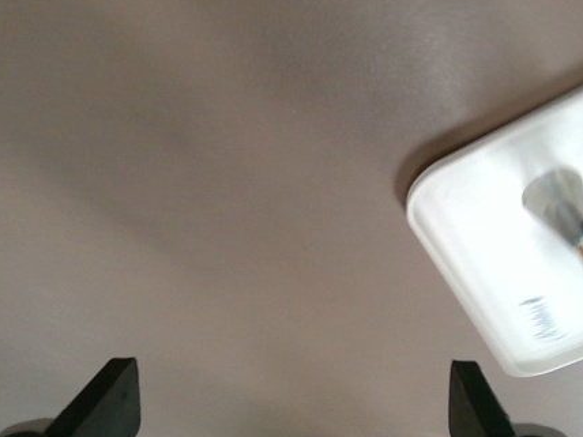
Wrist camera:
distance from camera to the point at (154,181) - 29.9 cm
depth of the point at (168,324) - 39.5 cm
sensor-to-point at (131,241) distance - 33.1 cm
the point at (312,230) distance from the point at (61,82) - 16.7 cm
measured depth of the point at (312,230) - 34.0 cm
